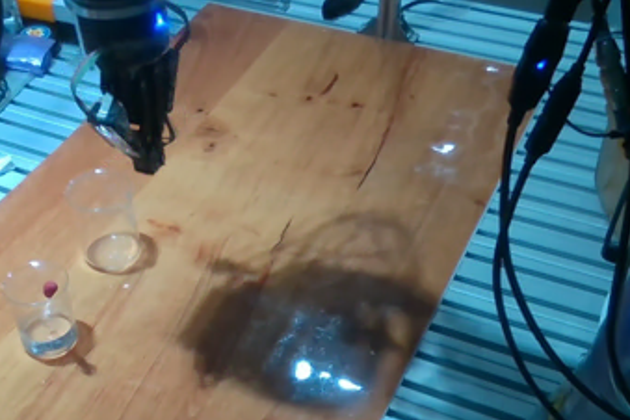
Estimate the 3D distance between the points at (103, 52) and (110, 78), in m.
0.024
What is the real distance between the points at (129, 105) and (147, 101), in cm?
2.1
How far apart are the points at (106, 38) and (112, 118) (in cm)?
6.7
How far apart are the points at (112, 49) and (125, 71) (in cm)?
2.7
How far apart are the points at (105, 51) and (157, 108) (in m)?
0.093
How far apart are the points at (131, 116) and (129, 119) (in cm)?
0.4
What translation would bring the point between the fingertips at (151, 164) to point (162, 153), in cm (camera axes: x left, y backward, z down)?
-1.2, 0.8, -0.9
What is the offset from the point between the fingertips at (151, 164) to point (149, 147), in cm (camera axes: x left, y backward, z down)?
-0.2, 3.4, -0.9
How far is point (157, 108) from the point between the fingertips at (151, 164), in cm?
6.5
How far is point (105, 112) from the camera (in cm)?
74.4
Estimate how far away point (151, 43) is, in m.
0.720
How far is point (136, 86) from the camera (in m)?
0.756
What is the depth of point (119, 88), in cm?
73.9
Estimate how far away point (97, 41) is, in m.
0.715
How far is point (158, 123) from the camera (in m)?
0.814
